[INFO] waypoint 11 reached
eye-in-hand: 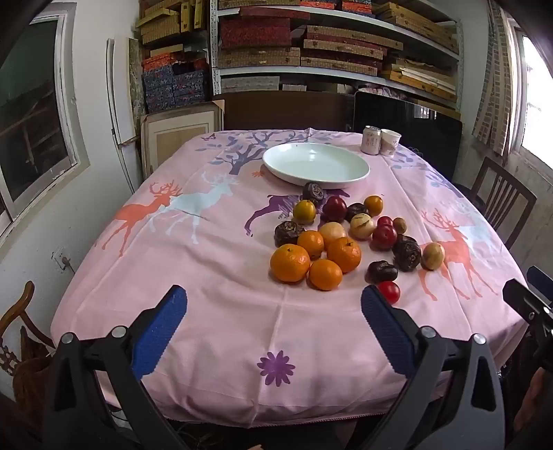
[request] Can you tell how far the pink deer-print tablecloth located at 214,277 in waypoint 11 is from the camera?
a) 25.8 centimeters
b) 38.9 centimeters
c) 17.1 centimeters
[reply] a
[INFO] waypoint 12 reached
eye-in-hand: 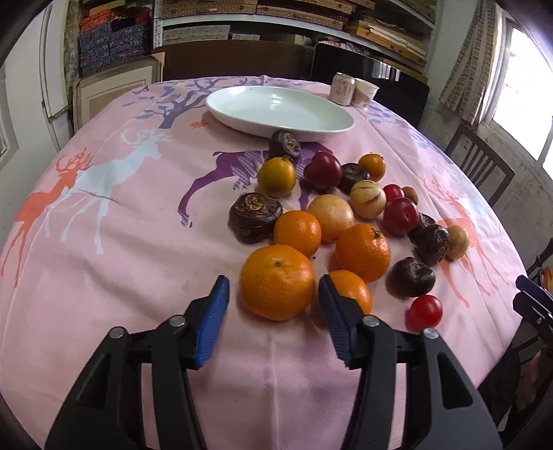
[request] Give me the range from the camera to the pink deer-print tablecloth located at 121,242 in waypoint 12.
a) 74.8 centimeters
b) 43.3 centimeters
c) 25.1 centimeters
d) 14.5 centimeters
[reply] d
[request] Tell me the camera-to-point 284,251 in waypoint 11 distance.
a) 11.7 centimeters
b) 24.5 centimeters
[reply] b
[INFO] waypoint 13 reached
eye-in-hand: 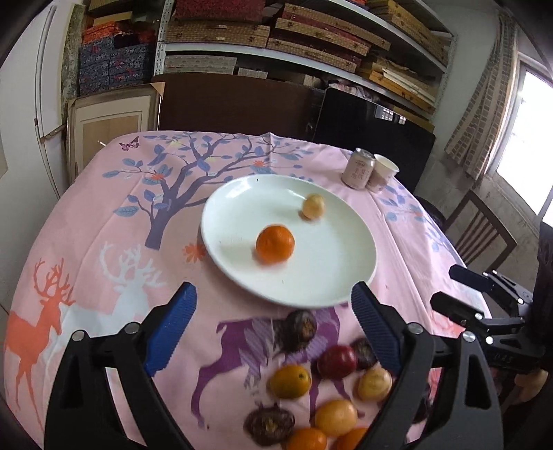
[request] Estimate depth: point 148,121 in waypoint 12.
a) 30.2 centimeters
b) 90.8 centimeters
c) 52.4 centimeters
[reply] a
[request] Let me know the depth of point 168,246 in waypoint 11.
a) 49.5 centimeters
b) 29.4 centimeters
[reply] b
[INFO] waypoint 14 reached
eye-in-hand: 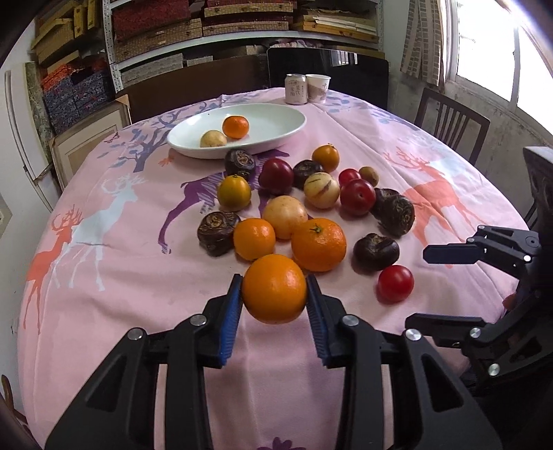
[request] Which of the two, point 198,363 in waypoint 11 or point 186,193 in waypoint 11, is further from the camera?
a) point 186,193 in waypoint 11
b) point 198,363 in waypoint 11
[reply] a
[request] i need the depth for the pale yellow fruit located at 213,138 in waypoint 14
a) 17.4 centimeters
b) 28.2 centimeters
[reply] b
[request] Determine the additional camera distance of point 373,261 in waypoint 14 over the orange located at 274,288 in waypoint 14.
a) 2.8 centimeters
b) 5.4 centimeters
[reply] b
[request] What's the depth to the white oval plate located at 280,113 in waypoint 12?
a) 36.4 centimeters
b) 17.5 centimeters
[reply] a
